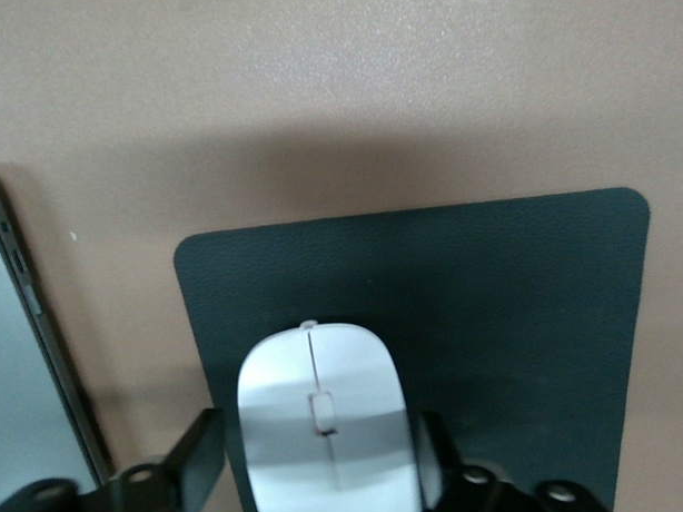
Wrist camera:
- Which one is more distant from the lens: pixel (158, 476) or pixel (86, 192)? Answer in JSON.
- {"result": "pixel (86, 192)"}
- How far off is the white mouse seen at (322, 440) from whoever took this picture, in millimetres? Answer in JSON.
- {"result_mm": 146}
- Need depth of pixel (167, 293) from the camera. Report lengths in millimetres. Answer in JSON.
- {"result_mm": 157}
